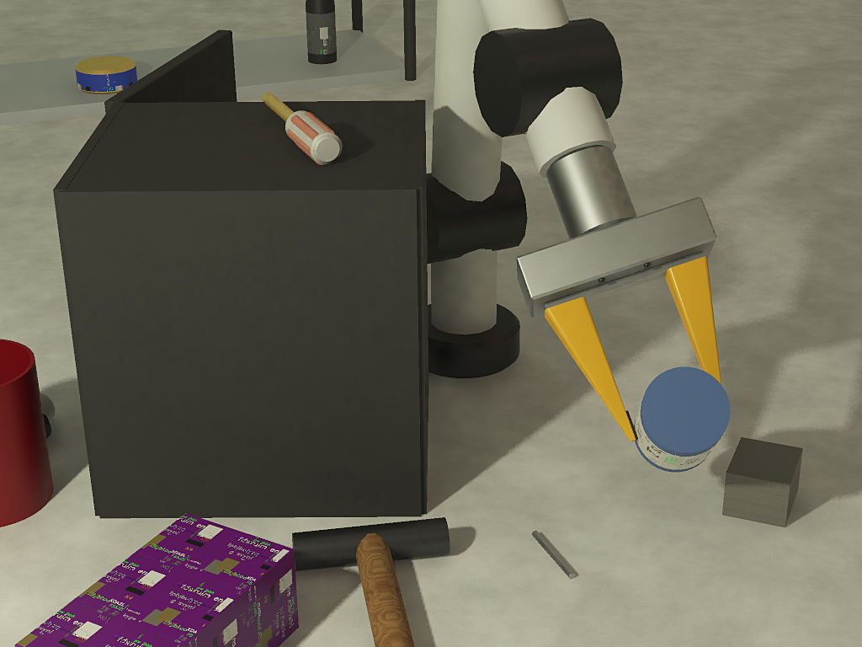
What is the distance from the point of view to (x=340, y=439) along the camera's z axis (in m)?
1.060

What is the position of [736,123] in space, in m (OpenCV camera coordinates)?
(0.413, -0.270, 1.951)

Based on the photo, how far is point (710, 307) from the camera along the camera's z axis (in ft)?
3.363

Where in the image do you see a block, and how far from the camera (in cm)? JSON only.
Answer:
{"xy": [762, 482], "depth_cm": 106.2}

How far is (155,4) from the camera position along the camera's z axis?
103.02 inches

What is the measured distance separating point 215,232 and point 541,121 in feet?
0.827

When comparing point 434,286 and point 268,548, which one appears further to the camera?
point 434,286

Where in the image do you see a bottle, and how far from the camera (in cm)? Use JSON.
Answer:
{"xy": [681, 419], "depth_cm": 95.5}

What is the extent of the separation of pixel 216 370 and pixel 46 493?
18.5 centimetres

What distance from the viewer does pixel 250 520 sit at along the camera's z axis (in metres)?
1.086

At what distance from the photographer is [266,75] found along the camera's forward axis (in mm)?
2125

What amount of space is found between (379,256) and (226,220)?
107mm

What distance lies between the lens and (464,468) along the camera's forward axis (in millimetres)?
1150

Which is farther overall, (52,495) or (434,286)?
(434,286)

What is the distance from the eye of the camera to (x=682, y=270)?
1030 mm

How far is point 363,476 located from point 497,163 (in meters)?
0.317

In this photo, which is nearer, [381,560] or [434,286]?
[381,560]

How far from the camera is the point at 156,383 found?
1.041 m

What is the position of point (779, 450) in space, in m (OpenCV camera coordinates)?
(0.265, 0.096, 1.099)
